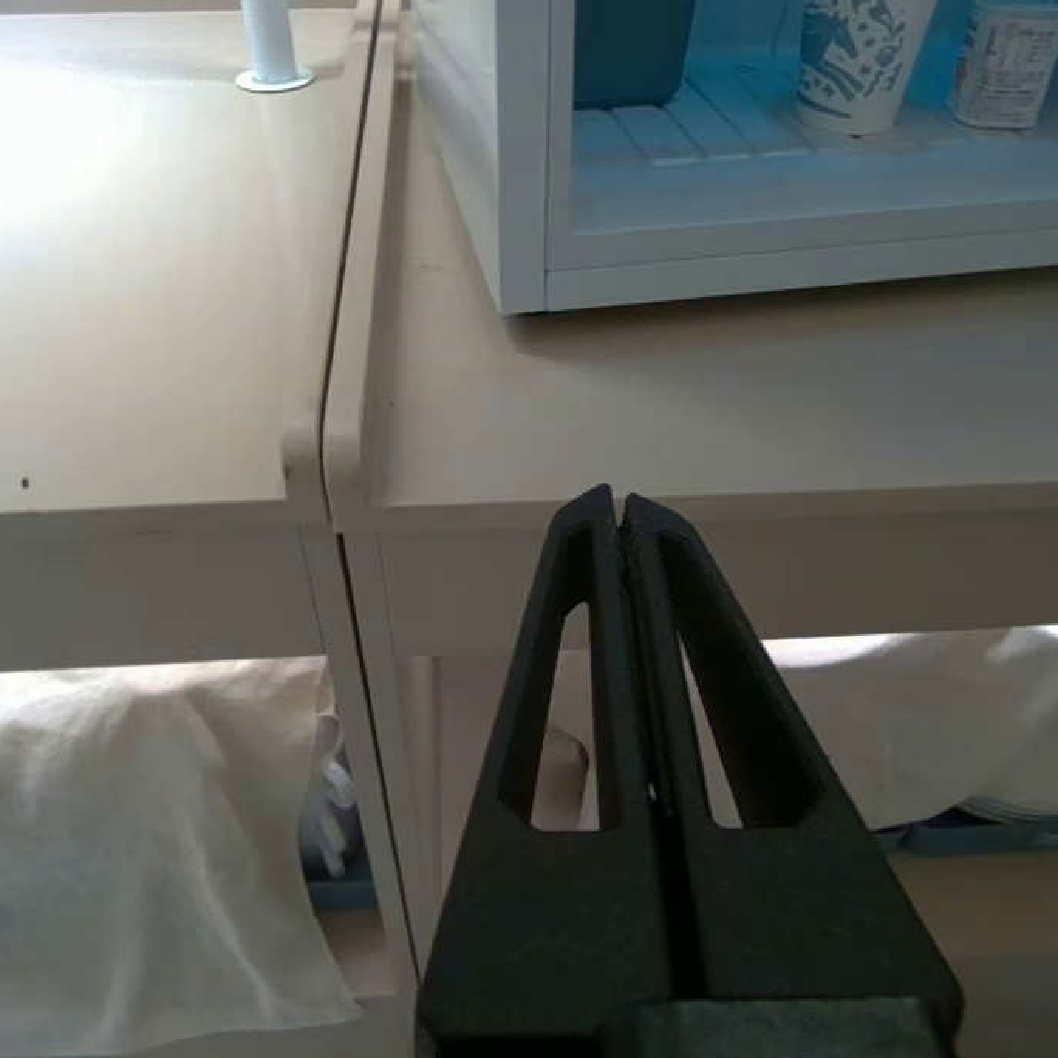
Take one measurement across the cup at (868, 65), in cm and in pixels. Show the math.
Actual span ≈ 5.4 cm
Opposite edges: (801, 61), (912, 69)
Span in the image = √((912 − 801)² + (69 − 61)²) = 111 px
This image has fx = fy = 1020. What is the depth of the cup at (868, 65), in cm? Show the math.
Distance = focal length × actual span ÷ span in the image = 1020 × 5.4 ÷ 111 = 49.6 cm
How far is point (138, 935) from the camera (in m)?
0.715
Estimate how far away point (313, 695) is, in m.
0.699
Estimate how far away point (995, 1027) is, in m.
0.879
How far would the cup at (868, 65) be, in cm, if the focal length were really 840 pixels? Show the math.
Distance = focal length × actual span ÷ span in the image = 840 × 5.4 ÷ 111 = 40.9 cm
